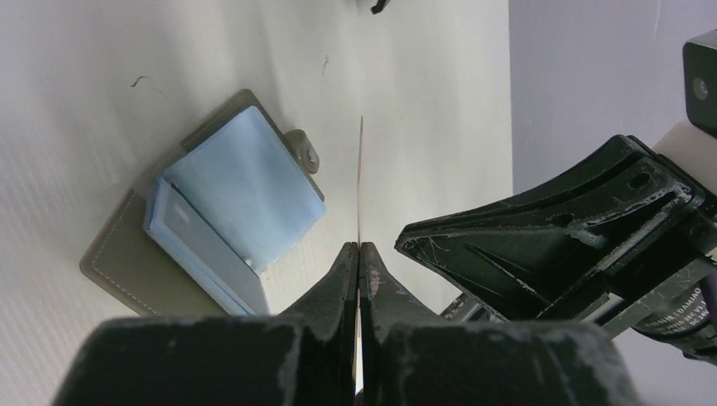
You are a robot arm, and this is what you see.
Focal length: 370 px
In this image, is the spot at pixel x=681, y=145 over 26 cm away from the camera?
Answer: Nope
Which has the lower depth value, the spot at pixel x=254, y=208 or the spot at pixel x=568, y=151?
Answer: The spot at pixel x=254, y=208
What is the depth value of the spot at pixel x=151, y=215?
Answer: Approx. 16.5 cm
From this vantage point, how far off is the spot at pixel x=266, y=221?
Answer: Approx. 24.7 cm
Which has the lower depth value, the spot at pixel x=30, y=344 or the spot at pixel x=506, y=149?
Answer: The spot at pixel x=30, y=344
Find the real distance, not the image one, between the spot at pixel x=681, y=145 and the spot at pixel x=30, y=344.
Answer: Approx. 32.3 cm
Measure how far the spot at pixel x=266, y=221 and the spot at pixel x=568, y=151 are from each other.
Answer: Approx. 54.7 cm
